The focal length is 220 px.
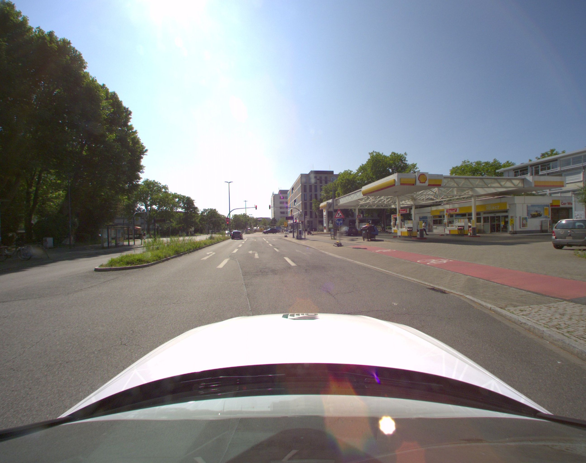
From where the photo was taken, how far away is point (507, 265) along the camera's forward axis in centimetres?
765

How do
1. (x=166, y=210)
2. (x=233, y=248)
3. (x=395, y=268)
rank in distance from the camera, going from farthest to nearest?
(x=166, y=210) → (x=233, y=248) → (x=395, y=268)

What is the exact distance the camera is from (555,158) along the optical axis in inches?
1444

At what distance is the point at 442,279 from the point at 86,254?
23541 mm

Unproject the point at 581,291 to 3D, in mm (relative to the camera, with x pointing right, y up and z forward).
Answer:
(6118, -1301, 4719)

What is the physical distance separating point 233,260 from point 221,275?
403 centimetres

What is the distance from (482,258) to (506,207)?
76.5 ft

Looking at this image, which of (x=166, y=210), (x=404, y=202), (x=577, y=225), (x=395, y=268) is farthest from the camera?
(x=166, y=210)

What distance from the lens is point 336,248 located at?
54.4ft

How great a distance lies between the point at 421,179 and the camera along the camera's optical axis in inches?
762

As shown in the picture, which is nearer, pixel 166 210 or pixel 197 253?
pixel 197 253

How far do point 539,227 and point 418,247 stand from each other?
76.0 feet

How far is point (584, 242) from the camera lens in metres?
10.9

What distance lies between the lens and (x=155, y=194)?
7054 centimetres

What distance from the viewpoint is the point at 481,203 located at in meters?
28.2

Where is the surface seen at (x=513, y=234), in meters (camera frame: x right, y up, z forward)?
(23.55, -0.44, 23.89)

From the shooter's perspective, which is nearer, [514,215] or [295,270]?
[295,270]

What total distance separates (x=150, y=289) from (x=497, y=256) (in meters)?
12.9

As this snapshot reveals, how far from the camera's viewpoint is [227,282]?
21.2 feet

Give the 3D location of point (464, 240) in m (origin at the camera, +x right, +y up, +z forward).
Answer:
(14.53, -0.92, 19.01)

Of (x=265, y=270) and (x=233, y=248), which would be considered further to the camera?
(x=233, y=248)

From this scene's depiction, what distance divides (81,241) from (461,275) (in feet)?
126

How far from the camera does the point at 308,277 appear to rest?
711 cm
